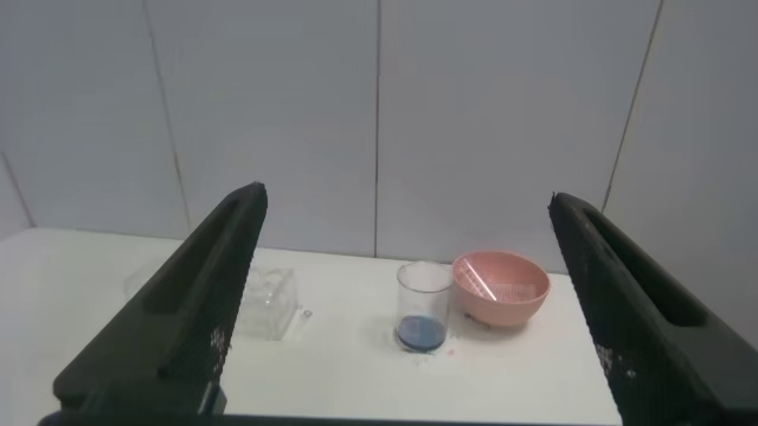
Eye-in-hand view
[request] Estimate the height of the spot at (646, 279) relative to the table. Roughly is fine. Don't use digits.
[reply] Thirty-six centimetres
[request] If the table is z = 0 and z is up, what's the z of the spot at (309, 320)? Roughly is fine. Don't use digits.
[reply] Zero centimetres
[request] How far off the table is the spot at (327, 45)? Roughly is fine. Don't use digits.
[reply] Forty centimetres
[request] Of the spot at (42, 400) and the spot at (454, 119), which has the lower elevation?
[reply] The spot at (42, 400)
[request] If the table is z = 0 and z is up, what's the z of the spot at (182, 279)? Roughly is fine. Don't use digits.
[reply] Thirty-six centimetres
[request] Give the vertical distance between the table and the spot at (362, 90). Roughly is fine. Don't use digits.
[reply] Thirty-three centimetres
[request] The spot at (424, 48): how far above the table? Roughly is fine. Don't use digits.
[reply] Thirty-nine centimetres
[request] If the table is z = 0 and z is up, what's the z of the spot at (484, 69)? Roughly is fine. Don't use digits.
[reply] Thirty-six centimetres
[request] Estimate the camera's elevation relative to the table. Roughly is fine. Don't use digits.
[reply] Forty-one centimetres
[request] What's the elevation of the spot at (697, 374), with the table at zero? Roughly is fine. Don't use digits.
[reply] Thirty-five centimetres
